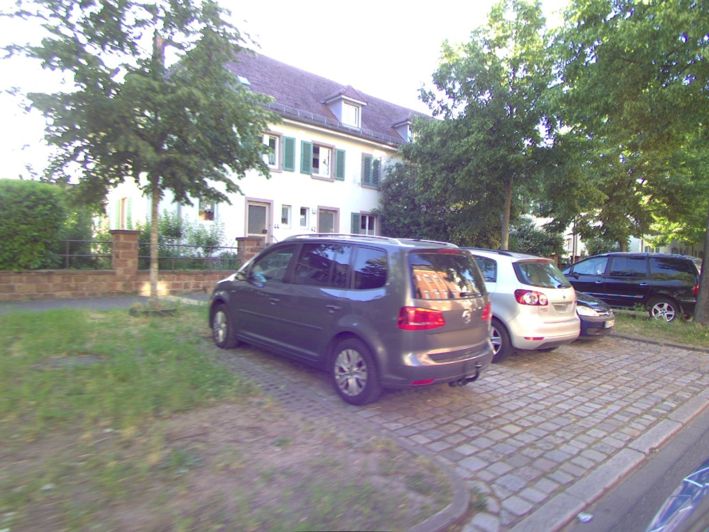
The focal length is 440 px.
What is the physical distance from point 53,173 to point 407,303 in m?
5.60

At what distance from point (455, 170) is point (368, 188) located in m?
5.41

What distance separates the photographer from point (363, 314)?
4302mm

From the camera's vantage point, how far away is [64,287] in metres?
9.73

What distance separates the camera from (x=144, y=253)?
1174 centimetres

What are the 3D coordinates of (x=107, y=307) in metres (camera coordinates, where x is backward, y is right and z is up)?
(-8.48, -4.82, -0.77)

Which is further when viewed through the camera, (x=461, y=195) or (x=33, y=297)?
(x=461, y=195)

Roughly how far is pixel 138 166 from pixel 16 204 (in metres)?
4.37

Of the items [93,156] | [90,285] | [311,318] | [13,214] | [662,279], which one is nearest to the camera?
[311,318]

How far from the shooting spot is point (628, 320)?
33.7 ft

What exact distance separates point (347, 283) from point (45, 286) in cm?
833

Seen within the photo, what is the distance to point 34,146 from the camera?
6.15m

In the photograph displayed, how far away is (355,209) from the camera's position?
2067cm

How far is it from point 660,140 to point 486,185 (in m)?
5.59

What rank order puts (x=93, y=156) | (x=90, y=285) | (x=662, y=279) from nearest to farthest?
(x=93, y=156) → (x=90, y=285) → (x=662, y=279)

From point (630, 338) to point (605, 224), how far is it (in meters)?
15.1

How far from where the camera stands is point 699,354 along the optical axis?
7438 mm

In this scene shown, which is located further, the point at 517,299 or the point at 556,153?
the point at 556,153

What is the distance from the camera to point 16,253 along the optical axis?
9.26 metres

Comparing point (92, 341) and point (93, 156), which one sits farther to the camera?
point (93, 156)

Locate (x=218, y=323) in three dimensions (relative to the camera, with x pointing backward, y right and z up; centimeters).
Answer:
(-636, -198, -80)

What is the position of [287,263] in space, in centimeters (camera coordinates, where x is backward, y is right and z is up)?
(-538, -82, 3)

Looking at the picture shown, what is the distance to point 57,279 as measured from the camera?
9.63 metres
